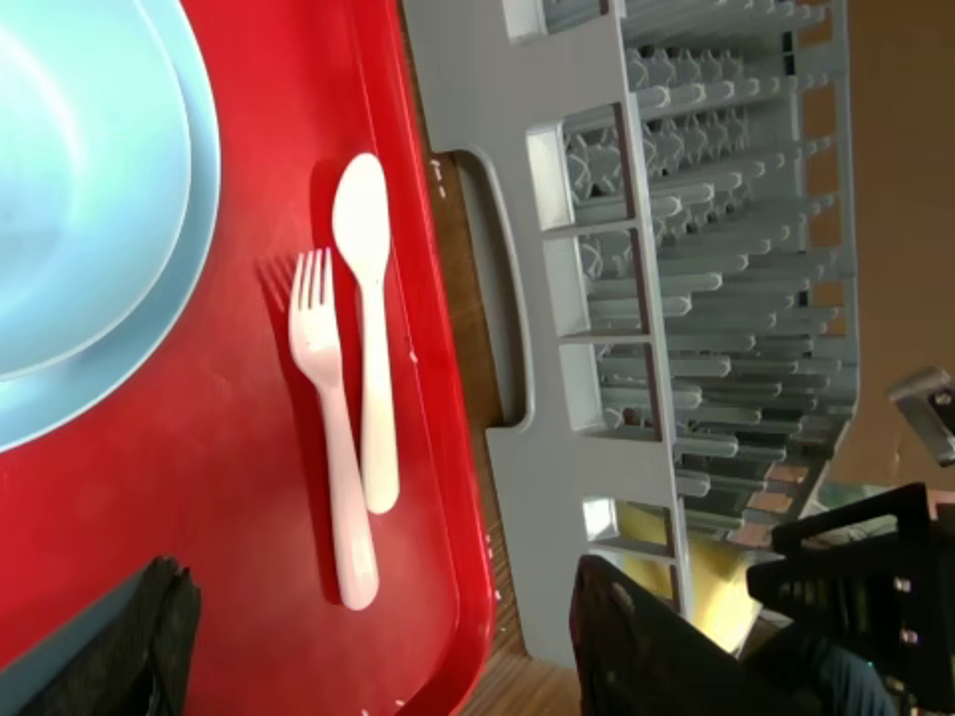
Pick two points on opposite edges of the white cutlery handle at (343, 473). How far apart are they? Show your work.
Actual span ≈ 10.0 cm
Endpoints: (331, 389), (362, 608)
Apparent span = √((362 - 331)² + (608 - 389)²) = 221 px
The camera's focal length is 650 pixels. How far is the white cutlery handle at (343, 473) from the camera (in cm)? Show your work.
Distance = focal length · actual span / apparent span = 650 · 10.0 / 221 = 29.4 cm
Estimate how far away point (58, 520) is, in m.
0.203
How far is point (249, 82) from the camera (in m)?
0.250
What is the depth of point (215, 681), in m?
0.243
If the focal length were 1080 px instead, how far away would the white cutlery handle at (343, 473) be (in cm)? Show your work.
Distance = focal length · actual span / apparent span = 1080 · 10.0 / 221 = 48.9 cm
